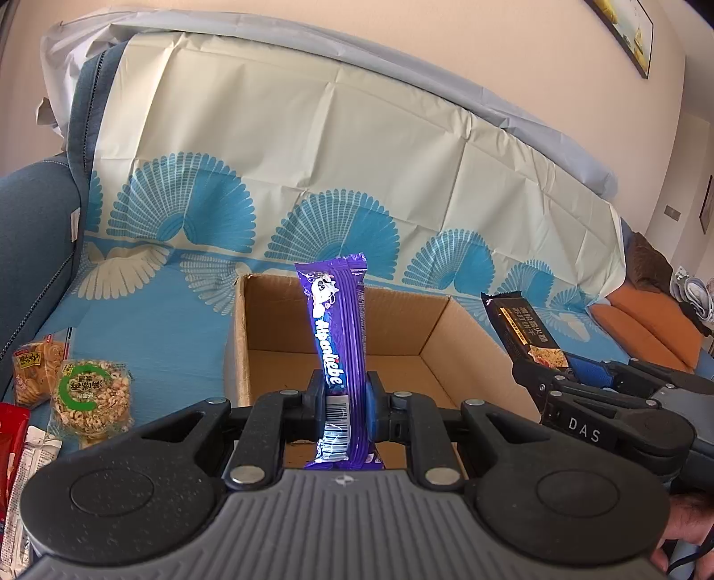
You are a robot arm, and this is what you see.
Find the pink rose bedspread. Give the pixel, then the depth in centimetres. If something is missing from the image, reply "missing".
missing
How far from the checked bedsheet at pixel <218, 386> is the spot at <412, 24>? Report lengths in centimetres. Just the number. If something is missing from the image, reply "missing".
missing
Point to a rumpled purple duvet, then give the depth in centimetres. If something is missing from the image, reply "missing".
missing
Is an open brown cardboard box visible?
Yes.
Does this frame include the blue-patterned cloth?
Yes.
